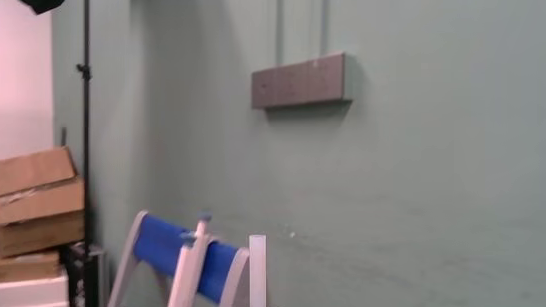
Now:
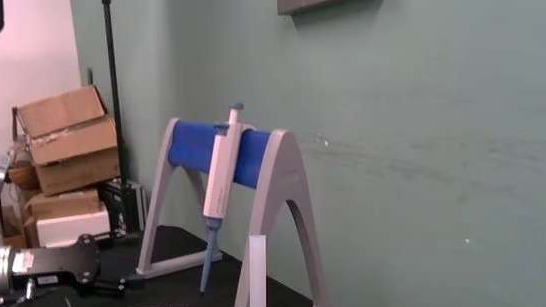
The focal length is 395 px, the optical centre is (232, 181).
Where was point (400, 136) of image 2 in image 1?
[362, 237]
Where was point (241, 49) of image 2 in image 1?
[215, 133]
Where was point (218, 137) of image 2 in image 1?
[184, 250]
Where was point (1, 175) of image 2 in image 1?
out of view
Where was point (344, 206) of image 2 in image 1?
[308, 299]
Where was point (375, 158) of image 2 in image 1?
[339, 256]
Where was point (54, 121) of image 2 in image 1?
[20, 180]
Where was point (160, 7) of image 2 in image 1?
[139, 82]
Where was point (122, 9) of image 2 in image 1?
[102, 77]
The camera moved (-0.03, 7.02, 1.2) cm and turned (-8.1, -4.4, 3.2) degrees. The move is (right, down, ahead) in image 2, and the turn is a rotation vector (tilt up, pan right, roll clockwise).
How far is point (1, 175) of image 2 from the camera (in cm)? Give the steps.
In image 1: out of view, so can't triangulate
Estimated depth ~ 37.7 cm
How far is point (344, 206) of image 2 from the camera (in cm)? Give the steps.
In image 1: (308, 299)
Lens distortion: small
With the camera's turn undone = (308, 299) rotated by (8.1, 4.4, -3.2) degrees = (342, 237)
Shift in y = 237 - 206 = 31 px
Pixels from centre = 237 - 181 = 56 px
Depth = (focal length * move down - pixels from centre * move ahead) / shift = (395 * 7.02 - 56 * 1.2) / 31 = (2772.9 - 67.2) / 31 = 2705.7 / 31 = 87.3 cm
